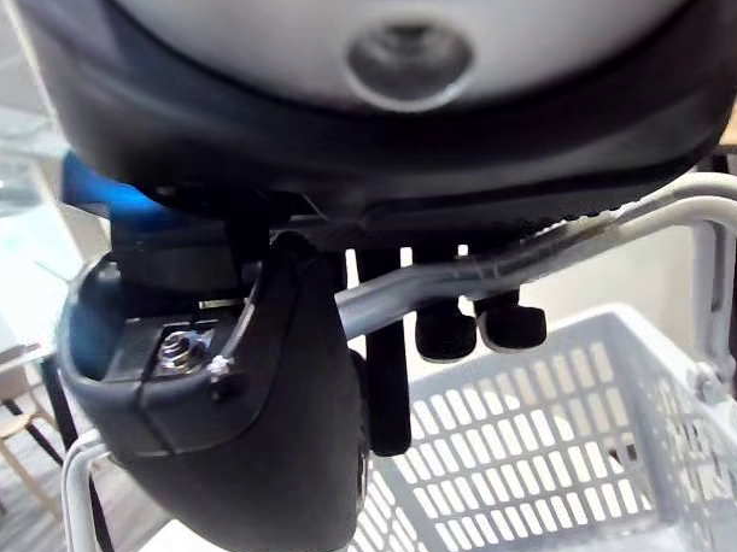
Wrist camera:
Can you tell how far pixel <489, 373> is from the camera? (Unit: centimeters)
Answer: around 28.9 cm
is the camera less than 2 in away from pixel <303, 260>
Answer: no
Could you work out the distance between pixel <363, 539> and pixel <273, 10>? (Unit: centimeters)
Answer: around 36.1 cm
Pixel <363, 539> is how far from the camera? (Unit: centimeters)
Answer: around 30.0 cm
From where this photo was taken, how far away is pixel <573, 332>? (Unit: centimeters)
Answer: around 27.1 cm
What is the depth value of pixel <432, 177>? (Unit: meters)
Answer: around 0.054 m
